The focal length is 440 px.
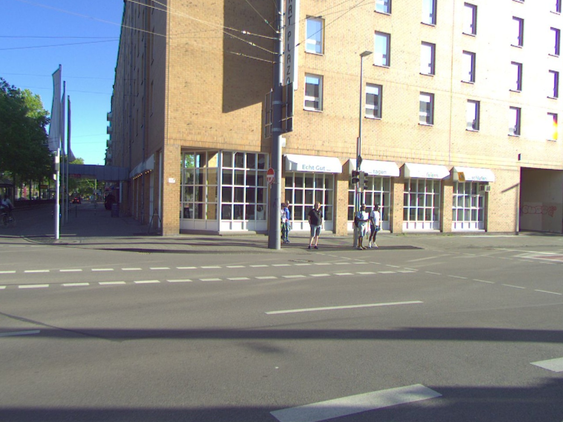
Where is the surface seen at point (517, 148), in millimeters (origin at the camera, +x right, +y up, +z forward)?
(14764, 3853, 30260)

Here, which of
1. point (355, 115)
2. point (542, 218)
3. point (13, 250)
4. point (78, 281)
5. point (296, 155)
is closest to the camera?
point (78, 281)

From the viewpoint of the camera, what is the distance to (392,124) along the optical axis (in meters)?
24.9

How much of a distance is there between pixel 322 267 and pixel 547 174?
29.3 m

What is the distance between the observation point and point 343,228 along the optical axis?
23.4 m

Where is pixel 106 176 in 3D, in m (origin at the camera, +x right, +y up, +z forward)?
(-14.38, 2.75, 34.47)

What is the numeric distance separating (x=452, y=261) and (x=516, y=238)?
1317 centimetres

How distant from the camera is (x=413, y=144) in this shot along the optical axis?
25.7m

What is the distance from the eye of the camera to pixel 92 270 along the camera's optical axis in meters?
9.43

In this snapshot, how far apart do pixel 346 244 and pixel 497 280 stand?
8.85m

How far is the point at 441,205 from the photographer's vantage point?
27187 millimetres

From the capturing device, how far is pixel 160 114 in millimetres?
19891

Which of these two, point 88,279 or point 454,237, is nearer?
point 88,279

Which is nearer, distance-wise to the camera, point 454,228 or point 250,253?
point 250,253

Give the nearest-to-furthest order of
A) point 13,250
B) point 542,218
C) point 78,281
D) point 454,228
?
point 78,281, point 13,250, point 454,228, point 542,218

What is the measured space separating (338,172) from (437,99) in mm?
7984

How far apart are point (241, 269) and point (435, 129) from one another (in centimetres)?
1938

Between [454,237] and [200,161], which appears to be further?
[454,237]

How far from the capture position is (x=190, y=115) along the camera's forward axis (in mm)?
19040

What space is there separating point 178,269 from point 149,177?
15749mm

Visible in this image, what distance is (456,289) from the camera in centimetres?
918

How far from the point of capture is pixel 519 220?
100ft

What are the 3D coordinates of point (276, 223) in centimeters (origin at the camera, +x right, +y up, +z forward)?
(-24, -44, 1669)
